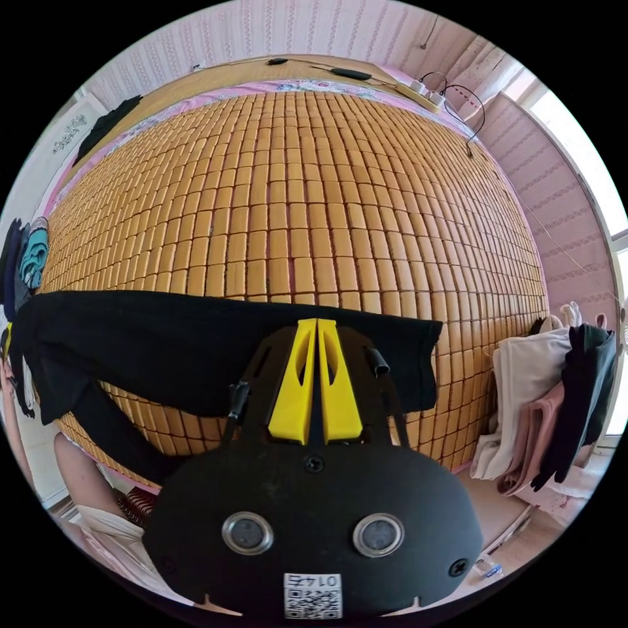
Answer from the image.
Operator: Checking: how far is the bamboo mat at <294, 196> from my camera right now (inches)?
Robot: 8.2
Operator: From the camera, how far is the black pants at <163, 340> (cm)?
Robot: 17.5
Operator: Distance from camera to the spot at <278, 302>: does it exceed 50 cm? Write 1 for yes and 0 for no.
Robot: 0
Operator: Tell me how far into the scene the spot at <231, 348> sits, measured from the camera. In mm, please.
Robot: 185
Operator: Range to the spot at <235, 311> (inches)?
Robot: 7.4
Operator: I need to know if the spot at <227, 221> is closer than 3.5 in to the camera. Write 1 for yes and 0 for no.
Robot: 0
